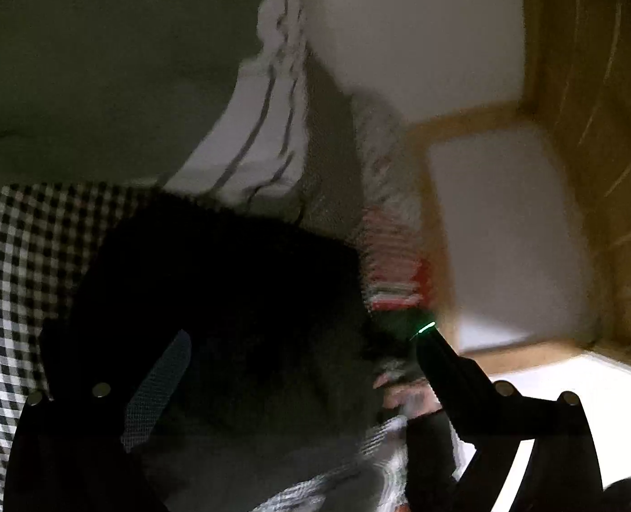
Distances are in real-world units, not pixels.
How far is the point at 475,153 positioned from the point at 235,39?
1.274m

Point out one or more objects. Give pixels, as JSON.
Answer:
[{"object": "wooden floor", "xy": [600, 158]}, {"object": "black cloth", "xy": [227, 298]}]

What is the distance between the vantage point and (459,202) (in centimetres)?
112.6

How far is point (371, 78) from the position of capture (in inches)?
37.03

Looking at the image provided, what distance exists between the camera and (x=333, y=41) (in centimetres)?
75.8

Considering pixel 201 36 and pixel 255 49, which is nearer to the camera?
pixel 201 36

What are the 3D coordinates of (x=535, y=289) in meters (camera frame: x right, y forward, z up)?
(0.920, 0.887, -0.137)

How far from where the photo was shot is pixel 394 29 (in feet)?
2.297

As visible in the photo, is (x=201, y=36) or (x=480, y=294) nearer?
(x=201, y=36)

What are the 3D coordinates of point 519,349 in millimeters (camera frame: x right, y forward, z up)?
(829, 855, -372)

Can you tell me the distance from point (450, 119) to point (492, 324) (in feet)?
3.228

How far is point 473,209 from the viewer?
1.090m

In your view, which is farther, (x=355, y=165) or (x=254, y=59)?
(x=355, y=165)

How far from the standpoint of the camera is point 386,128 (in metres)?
0.948

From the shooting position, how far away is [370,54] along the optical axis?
817 mm

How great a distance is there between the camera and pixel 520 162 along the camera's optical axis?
98.4 cm

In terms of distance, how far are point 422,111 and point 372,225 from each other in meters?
0.735

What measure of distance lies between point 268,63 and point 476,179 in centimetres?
117.0
